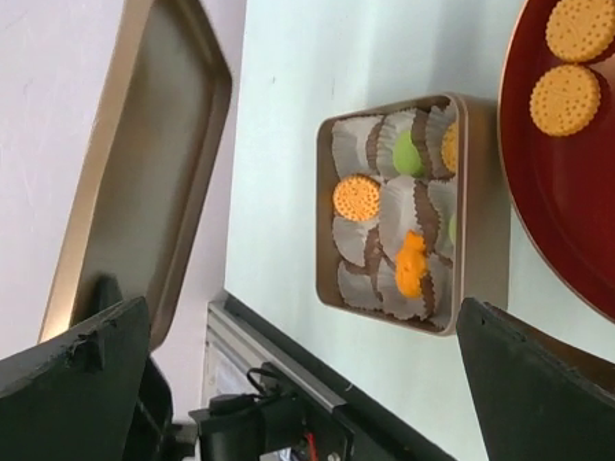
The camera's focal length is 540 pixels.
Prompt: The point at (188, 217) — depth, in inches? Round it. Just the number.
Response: 13

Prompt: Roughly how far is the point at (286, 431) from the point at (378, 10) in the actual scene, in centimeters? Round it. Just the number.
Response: 47

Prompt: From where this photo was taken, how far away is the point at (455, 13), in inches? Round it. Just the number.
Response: 18

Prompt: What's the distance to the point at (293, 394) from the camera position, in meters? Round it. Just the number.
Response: 0.67

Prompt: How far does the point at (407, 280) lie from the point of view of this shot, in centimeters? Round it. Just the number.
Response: 47

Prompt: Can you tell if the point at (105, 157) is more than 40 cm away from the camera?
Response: Nope.

